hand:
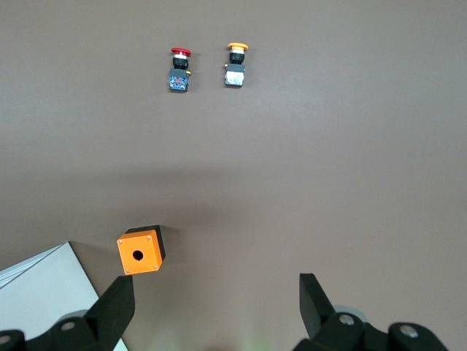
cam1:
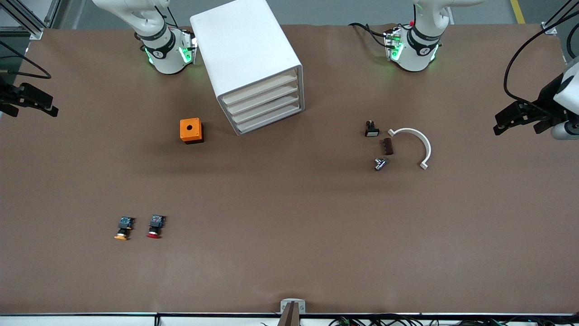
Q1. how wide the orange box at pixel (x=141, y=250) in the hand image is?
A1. 8.5cm.

